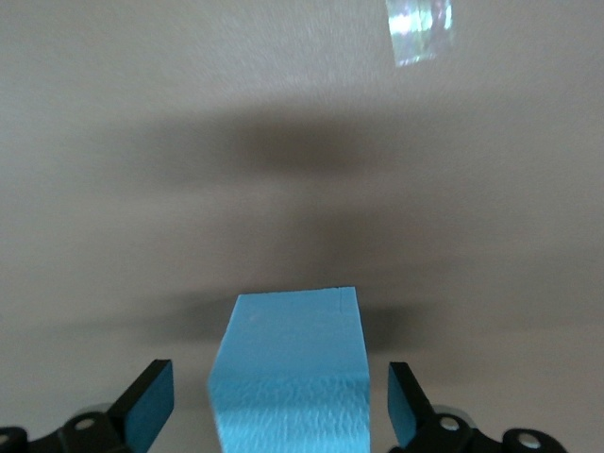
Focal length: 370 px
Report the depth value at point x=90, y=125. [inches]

Roughly 6.3 in from the viewpoint.

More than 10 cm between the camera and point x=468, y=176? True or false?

true

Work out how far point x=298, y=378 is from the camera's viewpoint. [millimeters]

The camera is 128 mm from point x=298, y=378.

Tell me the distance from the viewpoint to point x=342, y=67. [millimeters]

The camera is 150 mm from point x=342, y=67.

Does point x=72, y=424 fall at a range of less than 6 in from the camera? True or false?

true

